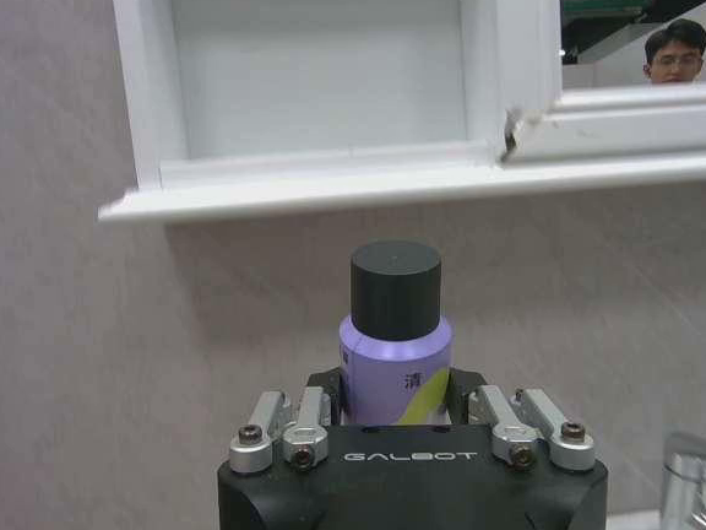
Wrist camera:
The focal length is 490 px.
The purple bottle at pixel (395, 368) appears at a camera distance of 0.181 meters.
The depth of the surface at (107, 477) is 0.490 meters.
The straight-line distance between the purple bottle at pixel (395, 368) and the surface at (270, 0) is 0.403 meters.
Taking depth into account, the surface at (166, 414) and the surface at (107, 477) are 0.091 meters apart.
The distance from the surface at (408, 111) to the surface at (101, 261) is 0.329 meters.
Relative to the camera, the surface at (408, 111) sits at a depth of 0.466 meters.
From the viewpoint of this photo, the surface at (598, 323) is 0.498 meters away.
